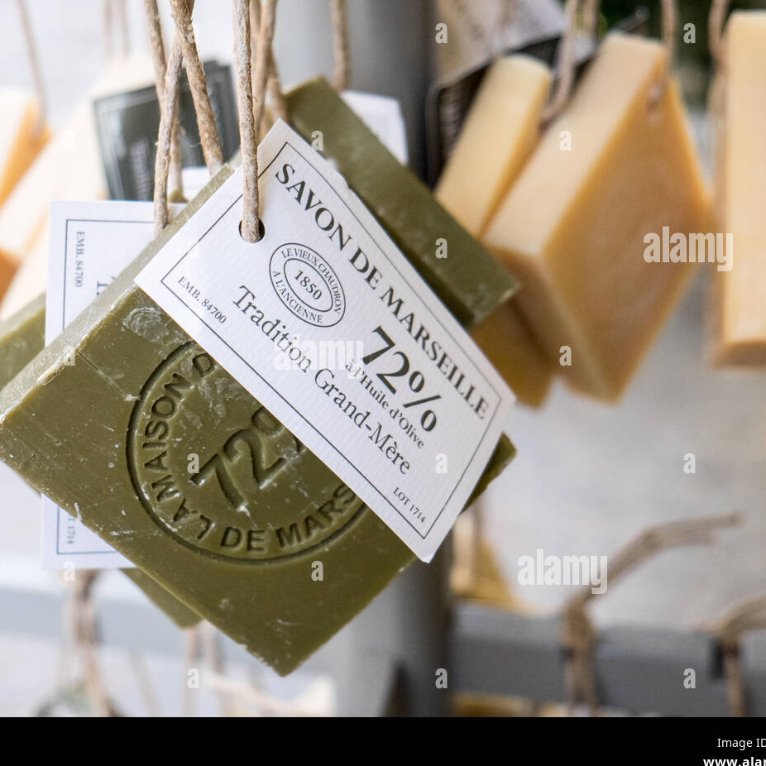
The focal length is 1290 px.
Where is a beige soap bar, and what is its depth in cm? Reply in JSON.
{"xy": [602, 217], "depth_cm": 37.5}
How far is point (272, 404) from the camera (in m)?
0.294
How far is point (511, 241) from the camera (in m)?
0.361
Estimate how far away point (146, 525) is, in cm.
30.2
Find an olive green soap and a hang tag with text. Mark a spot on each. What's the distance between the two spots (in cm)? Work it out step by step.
Olive green soap: pixel (193, 473), depth ≈ 30.0 cm
Hang tag with text: pixel (339, 338), depth ≈ 29.9 cm
Gap across the image ≈ 4.6 cm
Depth gap = 30.0 - 29.9 = 0.1 cm
Total distance = √(gap across the image² + depth gap²) = √(4.6² + 0.1²) = 4.6 cm
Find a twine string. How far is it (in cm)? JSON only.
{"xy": [167, 135], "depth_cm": 28.7}
